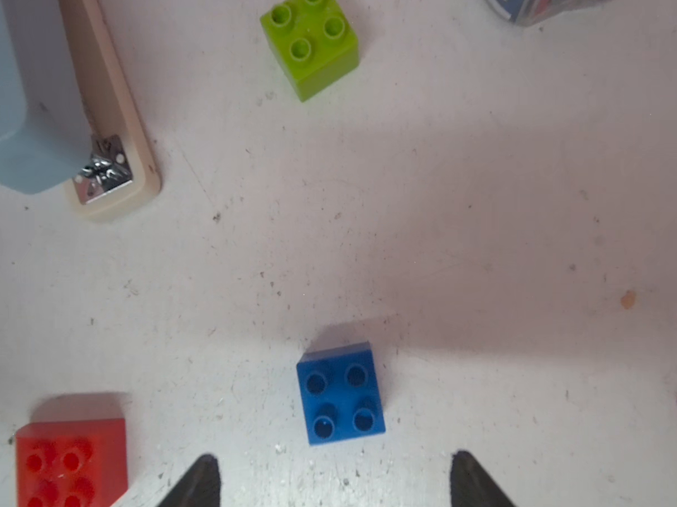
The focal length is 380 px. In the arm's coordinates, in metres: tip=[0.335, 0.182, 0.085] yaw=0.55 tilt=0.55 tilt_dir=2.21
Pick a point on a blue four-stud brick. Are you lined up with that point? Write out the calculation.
Blue four-stud brick: pixel (341, 393)
Going straight down, the gripper lands at: (349, 406)
Offset right in the image: about -0.003 m
Offset up in the image: about 0.005 m
Image right, in the arm's axes = (cos(yaw), sin(yaw)) = (cos(0.55), sin(0.55)) = (0.853, 0.523)
Image up, in the arm's axes = (-sin(yaw), cos(yaw)) = (-0.523, 0.853)
Move = offset right * image right + offset up * image up = -0.003 * (0.853, 0.523) + 0.005 * (-0.523, 0.853) = (-0.005, 0.003) m
Target = tip + move = (0.335, 0.182) + (-0.005, 0.003) = (0.330, 0.185) m
Length of the move = sqrt((-0.005)^2 + 0.003^2) = 0.006 m
Lined up (within 0.02 m)? 0.006 < 0.02, so yes
